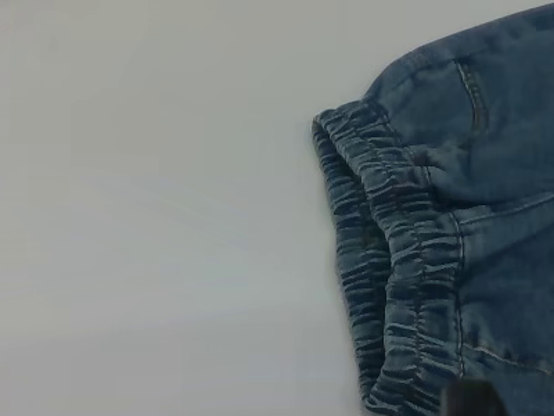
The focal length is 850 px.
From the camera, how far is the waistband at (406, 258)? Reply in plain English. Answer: 0.484 meters, roughly.
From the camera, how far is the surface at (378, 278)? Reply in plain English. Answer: 0.489 meters, roughly.
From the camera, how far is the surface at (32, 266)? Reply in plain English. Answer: 0.519 meters, roughly.
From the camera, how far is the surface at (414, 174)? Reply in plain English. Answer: 0.526 meters, roughly.
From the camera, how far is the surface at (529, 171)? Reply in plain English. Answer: 0.528 meters, roughly.
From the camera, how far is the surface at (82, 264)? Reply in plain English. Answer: 0.517 meters, roughly.
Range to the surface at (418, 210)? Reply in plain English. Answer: I'd say 0.511 meters.
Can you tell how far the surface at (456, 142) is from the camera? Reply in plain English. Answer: Roughly 0.548 meters from the viewpoint.
